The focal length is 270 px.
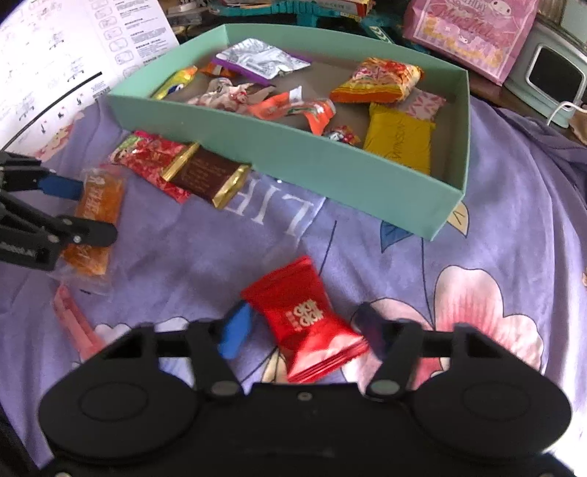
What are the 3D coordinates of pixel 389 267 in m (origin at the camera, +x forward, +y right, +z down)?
(0.187, 0.060, 0.016)

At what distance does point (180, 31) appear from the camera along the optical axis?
0.485 m

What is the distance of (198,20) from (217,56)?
393mm

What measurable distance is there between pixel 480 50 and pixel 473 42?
0.070 feet

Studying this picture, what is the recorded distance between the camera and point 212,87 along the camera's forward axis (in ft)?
0.945

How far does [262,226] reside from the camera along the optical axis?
20.2 centimetres

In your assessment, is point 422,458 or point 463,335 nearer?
point 422,458

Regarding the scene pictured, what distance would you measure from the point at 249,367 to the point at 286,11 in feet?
1.877

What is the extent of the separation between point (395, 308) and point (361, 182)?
3.49 inches

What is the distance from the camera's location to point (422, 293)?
0.176 metres

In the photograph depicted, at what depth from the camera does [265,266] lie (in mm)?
185

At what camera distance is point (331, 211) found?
21.1 centimetres

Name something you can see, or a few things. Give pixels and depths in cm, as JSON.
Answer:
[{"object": "purple floral bedsheet", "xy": [514, 227], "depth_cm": 20.0}, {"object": "red candy packet", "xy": [308, 319], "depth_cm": 15.1}]

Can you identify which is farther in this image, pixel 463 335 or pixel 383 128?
pixel 383 128

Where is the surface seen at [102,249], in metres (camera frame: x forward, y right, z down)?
(0.179, -0.164, 0.005)

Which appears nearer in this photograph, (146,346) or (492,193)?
(146,346)

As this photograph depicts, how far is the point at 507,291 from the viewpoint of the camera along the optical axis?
0.174 metres

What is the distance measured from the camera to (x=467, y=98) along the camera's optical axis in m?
0.212
